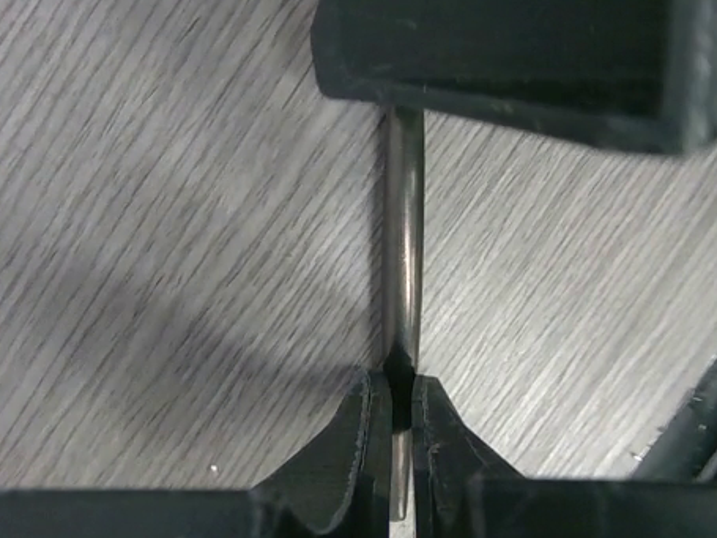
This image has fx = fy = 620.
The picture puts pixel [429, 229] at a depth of 14.8 centimeters.
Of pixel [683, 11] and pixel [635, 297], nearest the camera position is pixel [683, 11].
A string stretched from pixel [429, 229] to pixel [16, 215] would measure 8.7 centimeters.
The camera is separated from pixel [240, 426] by 14.8 centimeters.
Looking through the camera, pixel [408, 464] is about 15.7 centimeters away.
